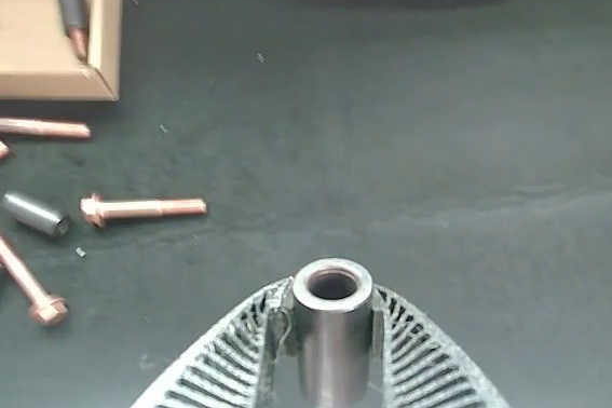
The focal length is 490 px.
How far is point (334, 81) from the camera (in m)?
0.378
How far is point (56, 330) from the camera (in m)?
0.307
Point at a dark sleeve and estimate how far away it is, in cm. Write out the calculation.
Pixel: (334, 358)
Edge pixels: (293, 333), (372, 337)
Apparent span = sqrt((372 - 293)**2 + (337 - 333)**2) = 79 px
Real span ~ 2.1 cm
Depth = focal length * real span / apparent span = 490 * 2.1 / 79 = 13.0 cm
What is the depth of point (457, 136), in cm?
38.0
